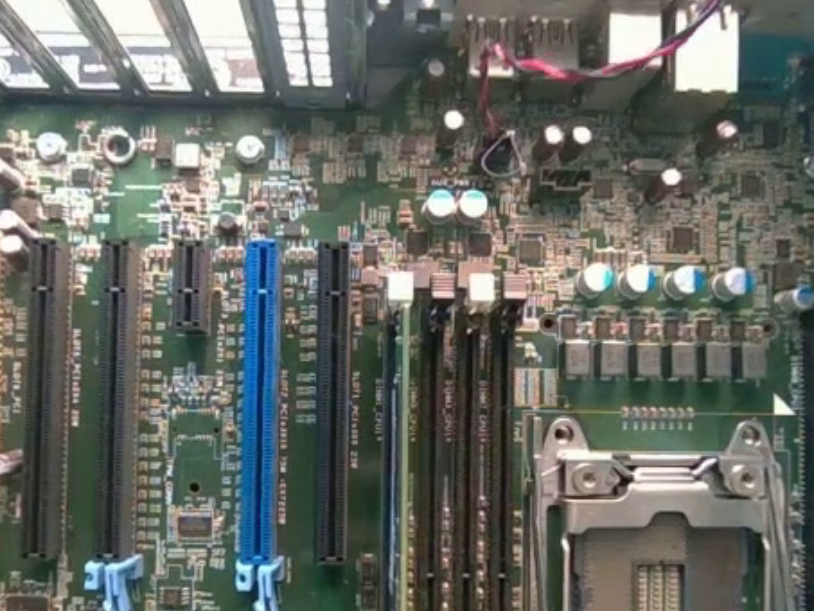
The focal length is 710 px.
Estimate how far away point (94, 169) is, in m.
0.208
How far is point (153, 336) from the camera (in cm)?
20.6
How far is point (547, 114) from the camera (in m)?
0.209
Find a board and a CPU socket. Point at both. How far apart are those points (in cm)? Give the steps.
Board: at (194, 496), depth ≈ 20.5 cm
CPU socket: at (660, 584), depth ≈ 20.5 cm
Difference in the image plane ≈ 13.8 cm
Depth difference = 20.5 − 20.5 = 0.0 cm
Total distance = √(difference in the image plane² + depth difference²) = √(13.8² + 0.0²) = 13.8 cm
